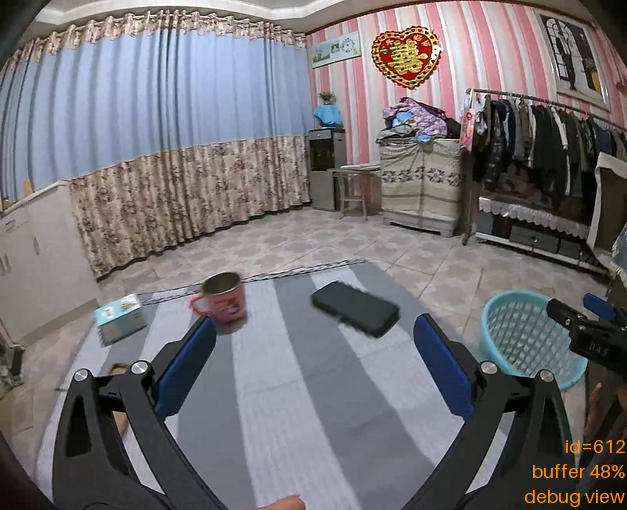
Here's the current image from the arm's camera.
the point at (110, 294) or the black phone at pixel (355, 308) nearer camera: the black phone at pixel (355, 308)
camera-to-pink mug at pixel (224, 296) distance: 0.38 m
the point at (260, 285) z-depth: 0.52 m
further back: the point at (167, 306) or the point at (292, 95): the point at (292, 95)
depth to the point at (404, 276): 1.43 m
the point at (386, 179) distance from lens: 2.18 m
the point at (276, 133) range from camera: 2.68 m
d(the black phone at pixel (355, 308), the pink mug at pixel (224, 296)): 0.22 m
